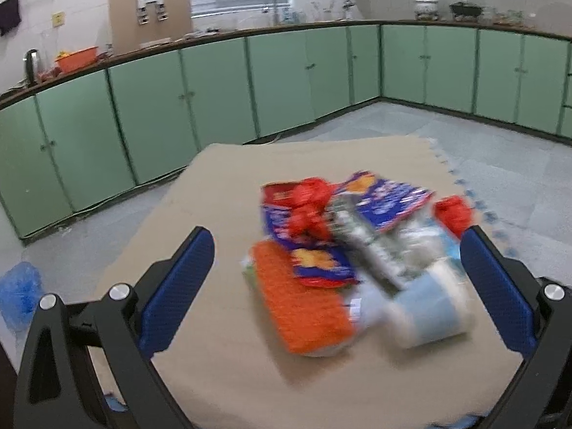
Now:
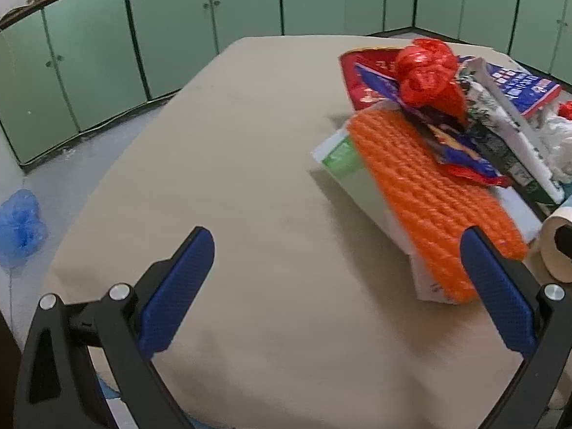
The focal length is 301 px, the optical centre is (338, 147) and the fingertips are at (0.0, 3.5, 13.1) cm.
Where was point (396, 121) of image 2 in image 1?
[276, 248]
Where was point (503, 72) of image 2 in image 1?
[388, 185]
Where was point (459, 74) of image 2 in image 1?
[329, 206]
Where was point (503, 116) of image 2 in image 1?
[360, 235]
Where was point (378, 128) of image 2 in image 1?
[264, 254]
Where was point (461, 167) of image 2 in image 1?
[310, 279]
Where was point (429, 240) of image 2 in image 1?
[282, 326]
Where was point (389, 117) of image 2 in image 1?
[271, 246]
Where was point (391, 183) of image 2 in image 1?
[265, 288]
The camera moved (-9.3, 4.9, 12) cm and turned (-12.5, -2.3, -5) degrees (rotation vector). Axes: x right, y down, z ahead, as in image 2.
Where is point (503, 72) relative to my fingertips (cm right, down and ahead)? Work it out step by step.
In image 1: (388, 185)
Lens distortion: too large to triangulate
Depth: about 27.3 cm
Right of the camera: about 17.2 cm
Down from the camera: about -7.9 cm
From the fingertips = (right, down, depth) - fingertips = (17.2, -7.9, 27.3) - (0.0, 3.5, 13.1) = (17.2, -11.4, 14.2) cm
Between the fingers? no
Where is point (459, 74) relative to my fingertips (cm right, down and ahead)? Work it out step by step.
In image 1: (329, 206)
Lens distortion: too large to triangulate
Depth: about 21.9 cm
Right of the camera: about 9.6 cm
Down from the camera: about -5.8 cm
From the fingertips = (right, down, depth) - fingertips = (9.6, -5.8, 21.9) - (0.0, 3.5, 13.1) = (9.6, -9.3, 8.8) cm
Between the fingers? no
